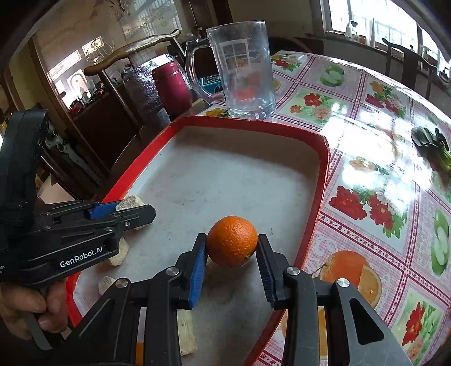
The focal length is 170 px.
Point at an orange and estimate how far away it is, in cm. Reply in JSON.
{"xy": [232, 238], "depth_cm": 10.3}
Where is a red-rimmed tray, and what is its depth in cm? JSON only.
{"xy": [207, 169], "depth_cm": 19.6}
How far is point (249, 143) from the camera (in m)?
0.199
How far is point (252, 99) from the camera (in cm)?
22.5
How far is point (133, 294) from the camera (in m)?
0.063
